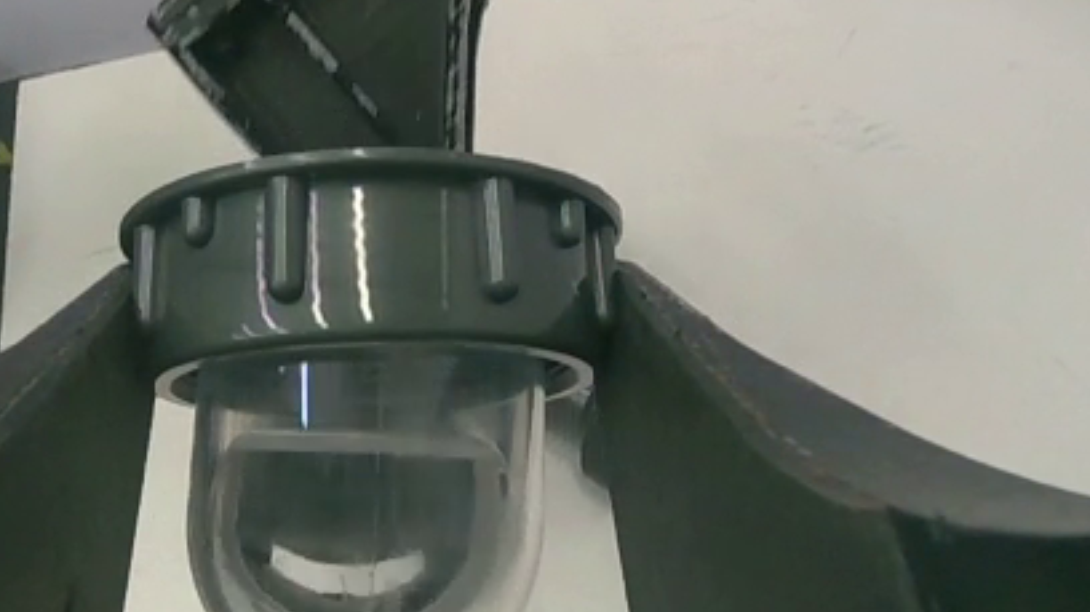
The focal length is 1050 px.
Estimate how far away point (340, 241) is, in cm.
11.8
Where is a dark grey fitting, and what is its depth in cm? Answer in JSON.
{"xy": [351, 252], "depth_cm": 11.7}
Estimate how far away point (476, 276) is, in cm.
11.8
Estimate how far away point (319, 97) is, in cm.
21.4
